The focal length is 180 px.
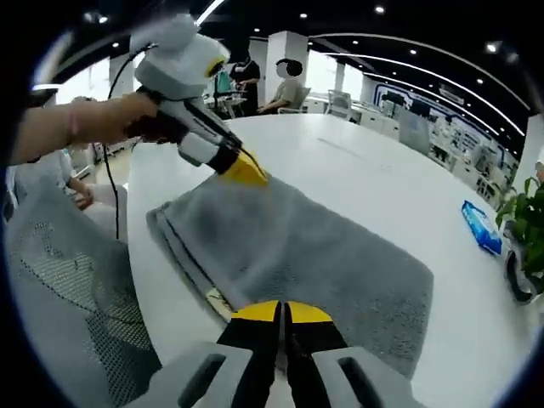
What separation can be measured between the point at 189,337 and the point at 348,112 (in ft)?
10.36

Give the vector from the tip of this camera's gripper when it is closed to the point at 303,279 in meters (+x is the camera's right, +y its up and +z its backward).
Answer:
(0.014, -0.005, -0.039)

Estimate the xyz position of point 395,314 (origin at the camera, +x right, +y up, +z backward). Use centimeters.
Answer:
(11.7, -9.8, -13.1)

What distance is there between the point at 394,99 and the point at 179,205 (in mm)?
6156

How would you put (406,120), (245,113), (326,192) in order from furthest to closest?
(245,113)
(406,120)
(326,192)

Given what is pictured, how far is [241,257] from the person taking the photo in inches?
7.11

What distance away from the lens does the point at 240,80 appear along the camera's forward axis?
2.06 metres

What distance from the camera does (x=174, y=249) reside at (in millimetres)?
179

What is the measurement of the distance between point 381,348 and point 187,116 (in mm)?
264

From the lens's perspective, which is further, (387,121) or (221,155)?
(387,121)

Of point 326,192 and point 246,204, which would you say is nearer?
point 246,204

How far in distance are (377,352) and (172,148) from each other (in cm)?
62.7

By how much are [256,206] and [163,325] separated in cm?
18.6

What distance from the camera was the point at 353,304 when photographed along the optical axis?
0.474 feet

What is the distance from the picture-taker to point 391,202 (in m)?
0.29

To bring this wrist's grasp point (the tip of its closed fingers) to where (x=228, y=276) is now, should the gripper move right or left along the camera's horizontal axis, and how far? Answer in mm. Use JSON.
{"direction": "left", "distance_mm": 59}

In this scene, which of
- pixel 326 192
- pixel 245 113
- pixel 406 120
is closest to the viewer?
pixel 326 192

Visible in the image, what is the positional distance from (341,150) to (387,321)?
0.47m

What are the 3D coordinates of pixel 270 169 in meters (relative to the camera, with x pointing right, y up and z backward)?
(-0.015, 0.092, -0.340)

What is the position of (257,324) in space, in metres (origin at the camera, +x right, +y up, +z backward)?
(-0.010, -0.053, -0.077)

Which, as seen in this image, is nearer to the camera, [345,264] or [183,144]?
[183,144]

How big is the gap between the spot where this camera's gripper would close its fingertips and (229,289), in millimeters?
62

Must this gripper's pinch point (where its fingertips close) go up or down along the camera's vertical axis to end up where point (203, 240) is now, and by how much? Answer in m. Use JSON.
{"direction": "up", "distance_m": 0.028}

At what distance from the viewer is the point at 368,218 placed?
0.24 metres

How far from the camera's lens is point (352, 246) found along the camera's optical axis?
202 millimetres

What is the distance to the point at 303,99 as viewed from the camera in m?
1.84

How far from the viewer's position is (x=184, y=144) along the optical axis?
0.12m
